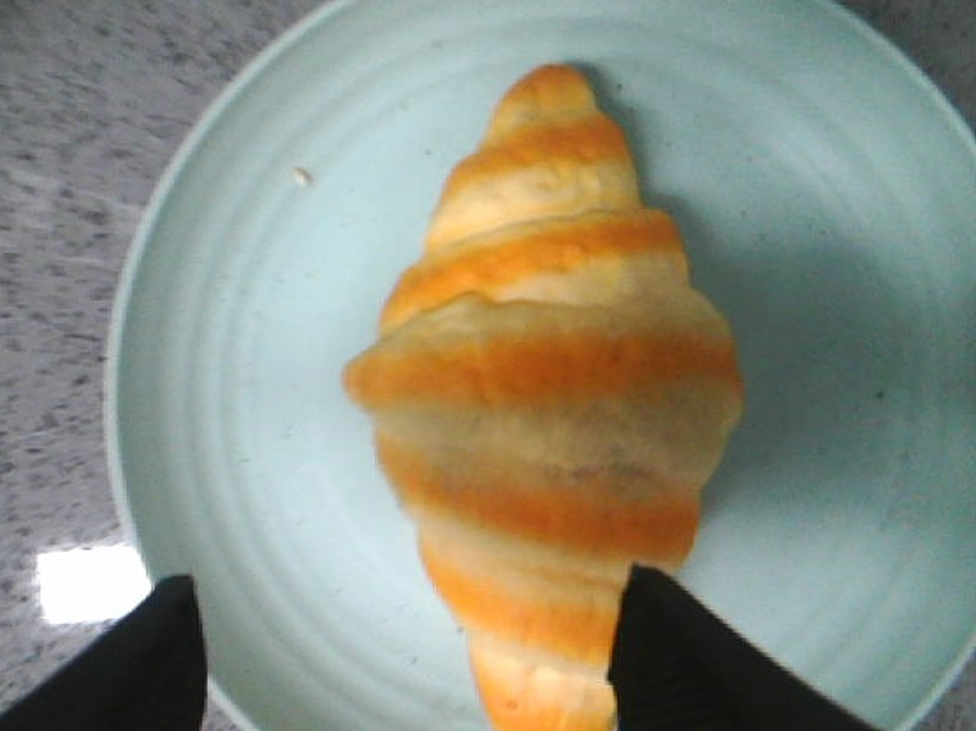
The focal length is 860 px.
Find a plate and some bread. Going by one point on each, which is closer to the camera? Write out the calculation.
Plate: pixel (809, 166), depth ≈ 19.4 cm
Bread: pixel (547, 382), depth ≈ 16.1 cm
Depths: 16.1 < 19.4
Closer to the camera: bread
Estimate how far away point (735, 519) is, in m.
0.20
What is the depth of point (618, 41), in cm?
19.8
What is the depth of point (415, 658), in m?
0.22
